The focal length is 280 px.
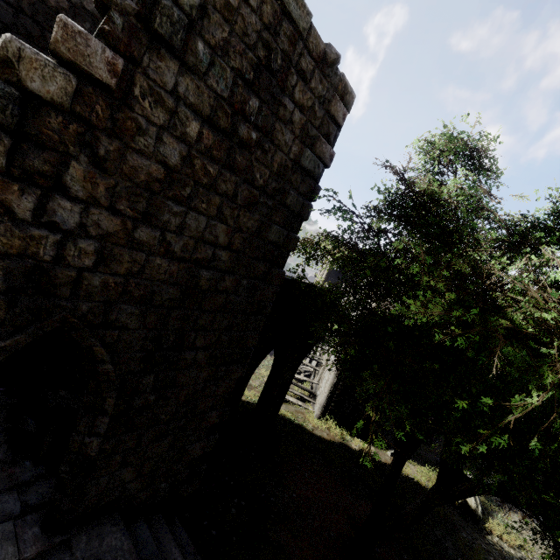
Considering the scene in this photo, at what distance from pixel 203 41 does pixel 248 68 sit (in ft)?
2.53

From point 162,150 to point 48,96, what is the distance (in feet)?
4.00

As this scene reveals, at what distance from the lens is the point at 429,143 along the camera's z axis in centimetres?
675

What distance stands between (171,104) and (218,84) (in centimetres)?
81

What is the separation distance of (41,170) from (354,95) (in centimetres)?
603

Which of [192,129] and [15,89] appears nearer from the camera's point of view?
[15,89]

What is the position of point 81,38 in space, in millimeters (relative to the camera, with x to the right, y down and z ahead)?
(-1980, -2417, 2797)

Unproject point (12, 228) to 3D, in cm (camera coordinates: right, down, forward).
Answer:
(-284, -54, 298)

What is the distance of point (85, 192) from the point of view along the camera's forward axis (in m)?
3.32

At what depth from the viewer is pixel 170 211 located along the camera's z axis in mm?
4145

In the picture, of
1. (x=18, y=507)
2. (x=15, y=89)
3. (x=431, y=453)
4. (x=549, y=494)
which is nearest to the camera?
(x=15, y=89)

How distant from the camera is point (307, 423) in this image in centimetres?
1416

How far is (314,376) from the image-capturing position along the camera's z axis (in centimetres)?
1786

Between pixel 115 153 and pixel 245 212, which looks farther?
pixel 245 212

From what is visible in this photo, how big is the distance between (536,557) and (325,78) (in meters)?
17.7

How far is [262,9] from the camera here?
13.3 ft

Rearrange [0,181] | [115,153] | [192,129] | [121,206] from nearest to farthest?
1. [0,181]
2. [115,153]
3. [121,206]
4. [192,129]

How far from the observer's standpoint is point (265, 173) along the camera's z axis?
204 inches

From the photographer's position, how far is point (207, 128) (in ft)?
13.4

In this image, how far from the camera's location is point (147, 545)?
5.45 m

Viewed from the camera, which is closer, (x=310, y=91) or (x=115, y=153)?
(x=115, y=153)

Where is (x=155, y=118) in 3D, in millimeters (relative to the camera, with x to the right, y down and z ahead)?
(-1588, -2056, 3566)

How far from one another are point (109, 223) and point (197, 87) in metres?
2.17
